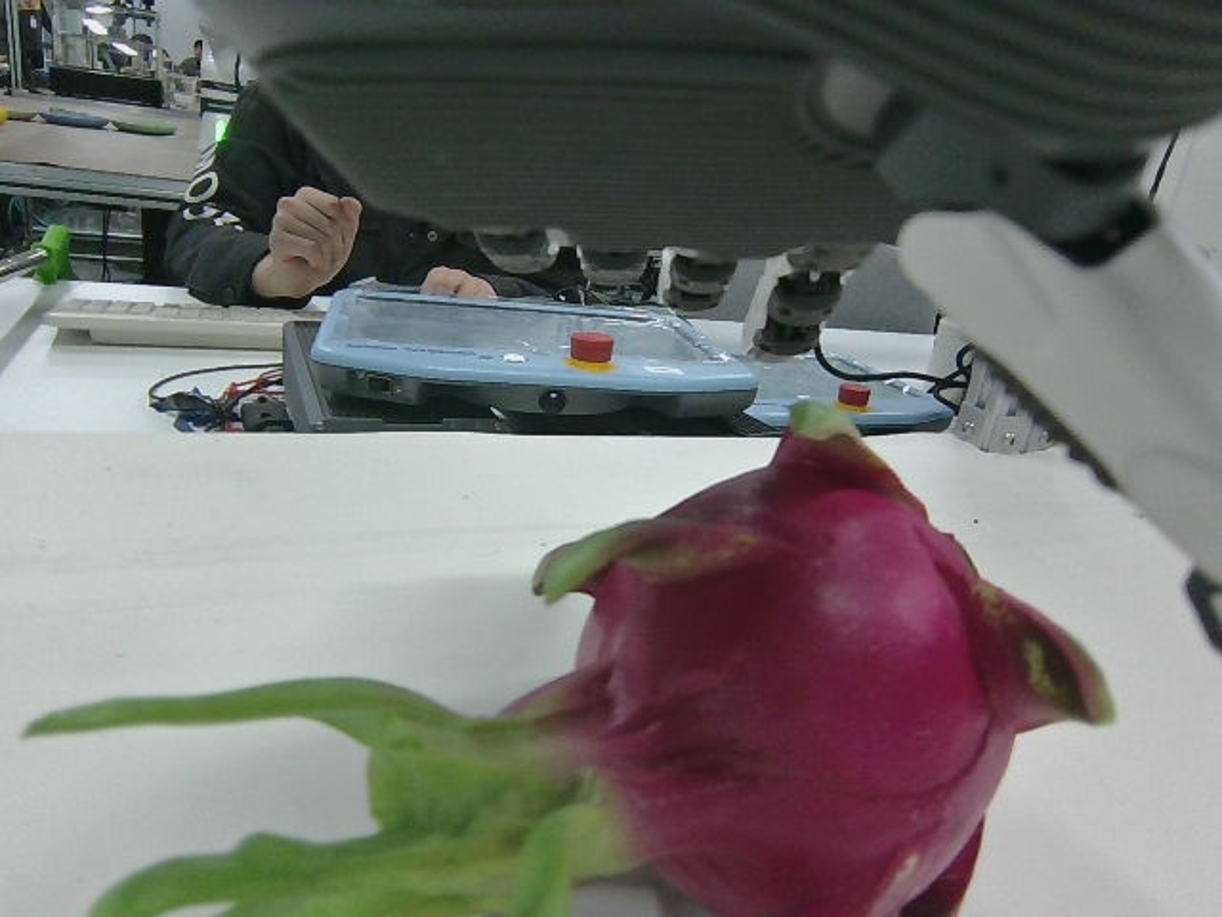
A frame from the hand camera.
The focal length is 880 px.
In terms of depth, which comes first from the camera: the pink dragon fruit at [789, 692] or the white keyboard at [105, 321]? pink dragon fruit
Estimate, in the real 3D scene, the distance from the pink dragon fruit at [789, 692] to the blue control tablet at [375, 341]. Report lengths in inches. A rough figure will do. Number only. 18
